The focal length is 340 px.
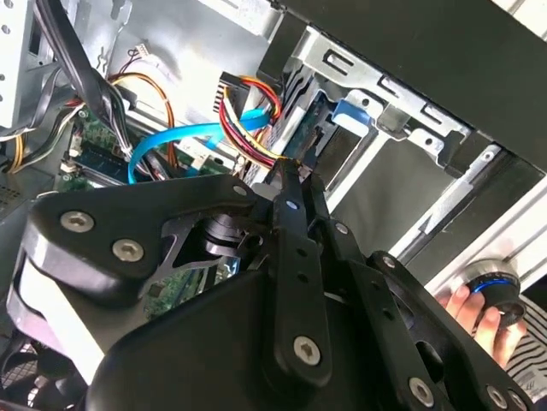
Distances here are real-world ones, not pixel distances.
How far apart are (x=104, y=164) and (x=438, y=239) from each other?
27.6cm

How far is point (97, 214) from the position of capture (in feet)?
0.24

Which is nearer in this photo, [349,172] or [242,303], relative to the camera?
[242,303]

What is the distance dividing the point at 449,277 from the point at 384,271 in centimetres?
35.2

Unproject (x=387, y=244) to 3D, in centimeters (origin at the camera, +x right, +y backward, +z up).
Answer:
(7.8, -22.9, -2.7)

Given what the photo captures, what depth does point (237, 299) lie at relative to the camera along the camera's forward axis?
7.6 centimetres

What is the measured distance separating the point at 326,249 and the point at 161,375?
0.241 feet

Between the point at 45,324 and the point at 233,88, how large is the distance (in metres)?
0.13

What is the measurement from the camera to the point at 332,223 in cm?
12.6

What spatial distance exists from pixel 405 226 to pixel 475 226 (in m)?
0.06

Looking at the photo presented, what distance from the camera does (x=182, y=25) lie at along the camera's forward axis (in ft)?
0.91

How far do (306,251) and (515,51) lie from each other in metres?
0.11

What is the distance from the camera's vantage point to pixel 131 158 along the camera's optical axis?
0.19 meters

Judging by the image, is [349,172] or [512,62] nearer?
[512,62]

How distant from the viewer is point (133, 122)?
1.021ft

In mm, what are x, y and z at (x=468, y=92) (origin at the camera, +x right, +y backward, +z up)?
(75, -129, 43)

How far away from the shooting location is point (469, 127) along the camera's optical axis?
5.59 inches

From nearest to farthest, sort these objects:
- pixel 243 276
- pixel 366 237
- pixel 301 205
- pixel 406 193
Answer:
pixel 243 276 < pixel 301 205 < pixel 406 193 < pixel 366 237

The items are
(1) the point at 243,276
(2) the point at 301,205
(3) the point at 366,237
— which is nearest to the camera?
(1) the point at 243,276

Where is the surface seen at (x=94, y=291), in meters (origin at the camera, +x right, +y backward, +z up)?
(-0.034, -0.065, -0.017)

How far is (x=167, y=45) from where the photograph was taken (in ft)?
0.93

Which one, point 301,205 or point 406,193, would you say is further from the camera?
point 406,193

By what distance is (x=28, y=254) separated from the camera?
0.219 feet
